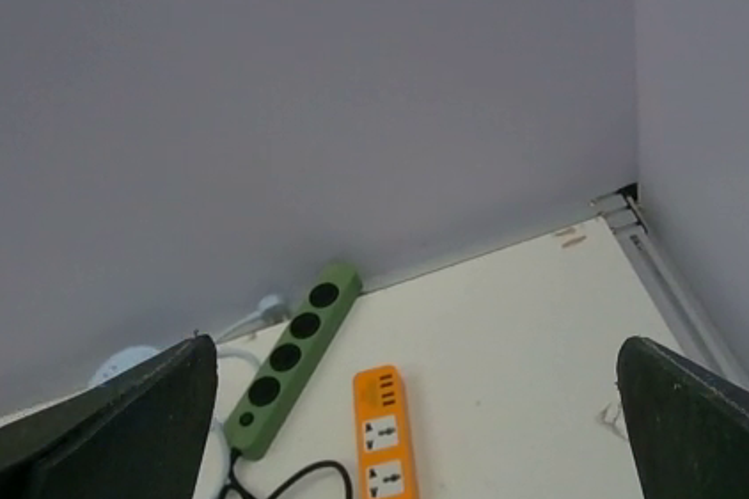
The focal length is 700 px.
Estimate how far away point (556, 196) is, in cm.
85.3
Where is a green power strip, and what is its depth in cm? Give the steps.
Location: (252, 427)
Opposite edges: (237, 450), (354, 269)
Apparent size = √((354 − 237)² + (450 − 269)²) = 216 px
Actual size ≈ 24.3 cm
Depth = focal length × actual size / apparent size = 700 × 24.3 / 216 = 78.8 cm
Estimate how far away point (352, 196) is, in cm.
78.6
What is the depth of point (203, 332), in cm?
88.1
